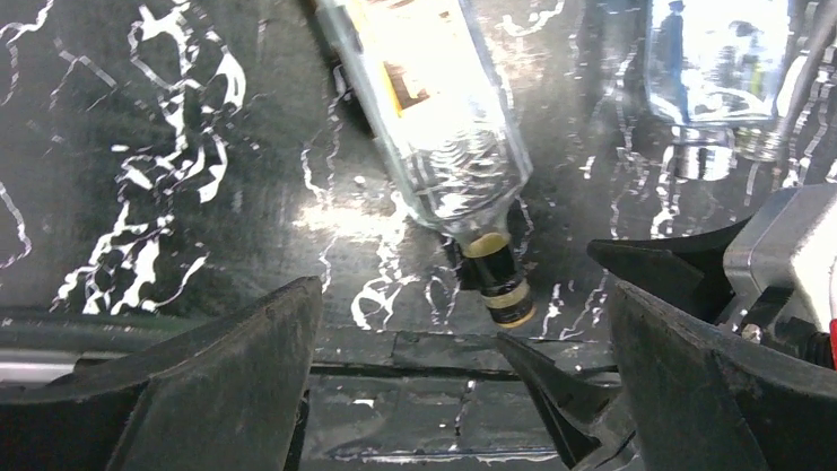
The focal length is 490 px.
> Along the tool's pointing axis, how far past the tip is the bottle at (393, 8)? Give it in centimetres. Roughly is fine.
13 centimetres.
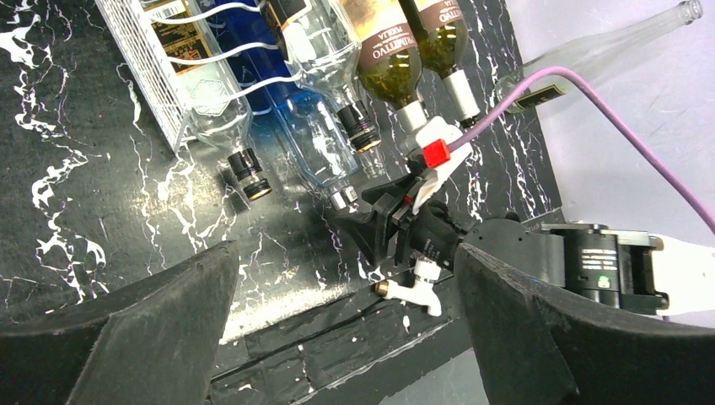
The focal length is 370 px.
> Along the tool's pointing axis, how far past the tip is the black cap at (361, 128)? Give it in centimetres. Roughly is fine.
21 centimetres.
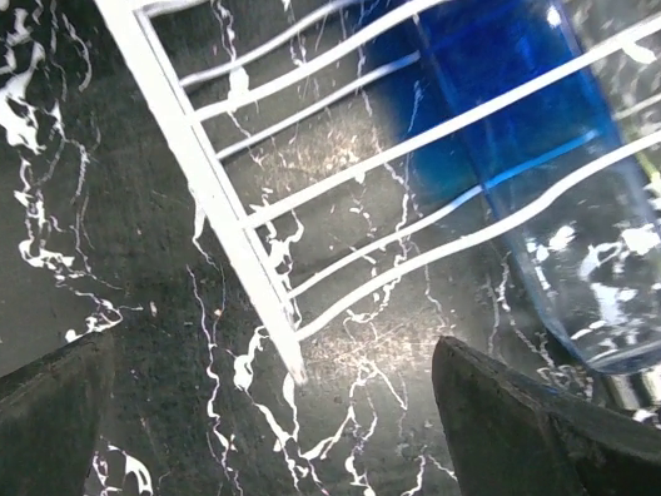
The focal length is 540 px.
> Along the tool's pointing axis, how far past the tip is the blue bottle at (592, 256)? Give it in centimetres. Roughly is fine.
8 centimetres.
